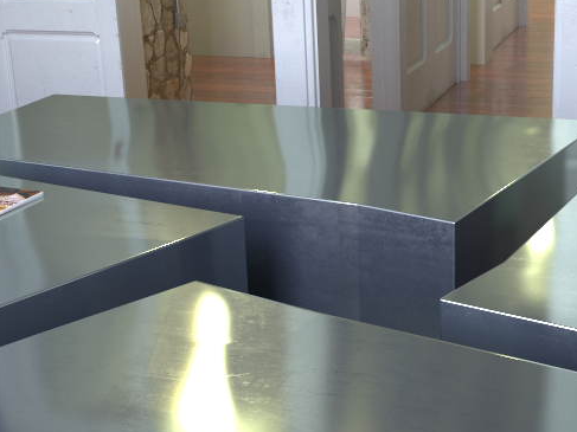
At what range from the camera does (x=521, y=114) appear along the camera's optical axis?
15.1 feet

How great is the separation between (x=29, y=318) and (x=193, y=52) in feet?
17.1

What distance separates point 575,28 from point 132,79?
7.52 feet

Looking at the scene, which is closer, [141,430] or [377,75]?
[141,430]

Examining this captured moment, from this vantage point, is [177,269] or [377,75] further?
[377,75]

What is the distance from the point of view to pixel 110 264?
4.27ft

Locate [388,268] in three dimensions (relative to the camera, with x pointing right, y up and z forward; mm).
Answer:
(140, -73, 1477)

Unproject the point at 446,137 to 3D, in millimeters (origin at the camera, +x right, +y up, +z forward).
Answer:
(270, 134, 1787)

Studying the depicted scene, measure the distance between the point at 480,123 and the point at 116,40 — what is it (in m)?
1.65

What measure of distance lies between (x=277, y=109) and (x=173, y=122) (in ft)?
0.68

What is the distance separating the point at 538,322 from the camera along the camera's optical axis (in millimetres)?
1092

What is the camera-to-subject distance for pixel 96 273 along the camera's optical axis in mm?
1285

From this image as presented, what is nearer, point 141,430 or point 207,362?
point 141,430

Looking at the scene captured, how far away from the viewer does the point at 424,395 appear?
0.96m

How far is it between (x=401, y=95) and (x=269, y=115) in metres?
2.27

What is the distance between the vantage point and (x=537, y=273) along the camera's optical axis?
1.21 meters

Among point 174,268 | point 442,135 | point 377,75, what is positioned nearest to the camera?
point 174,268

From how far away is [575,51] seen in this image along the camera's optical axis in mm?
2699

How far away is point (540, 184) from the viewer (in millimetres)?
1628

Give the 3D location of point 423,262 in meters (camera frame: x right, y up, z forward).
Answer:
(0.19, -0.06, 1.44)

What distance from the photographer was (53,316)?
4.11ft

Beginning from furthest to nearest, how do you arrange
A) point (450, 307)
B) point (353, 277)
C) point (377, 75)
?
1. point (377, 75)
2. point (353, 277)
3. point (450, 307)

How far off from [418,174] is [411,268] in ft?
0.65
